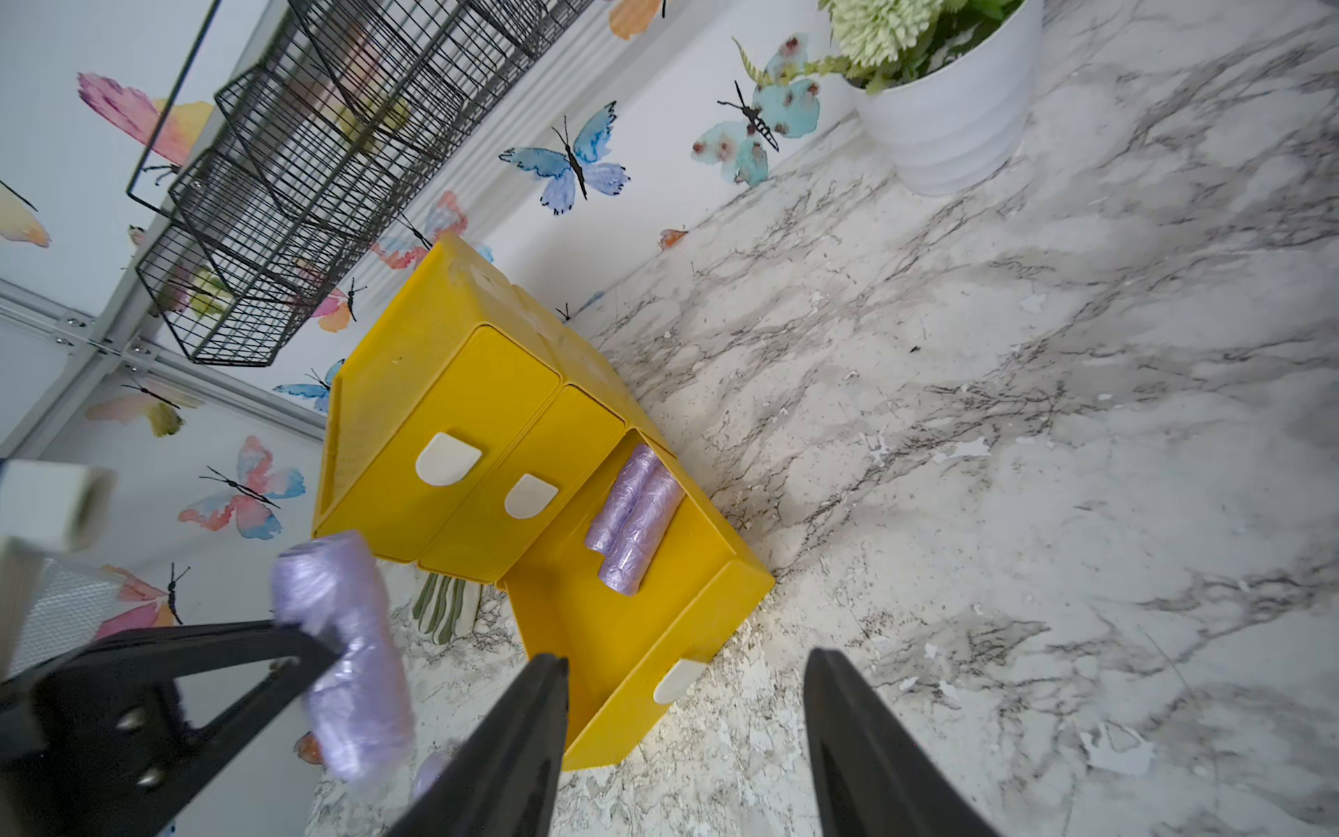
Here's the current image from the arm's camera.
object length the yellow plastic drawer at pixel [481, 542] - 18.2cm.
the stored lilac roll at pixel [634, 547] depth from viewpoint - 39.5cm.
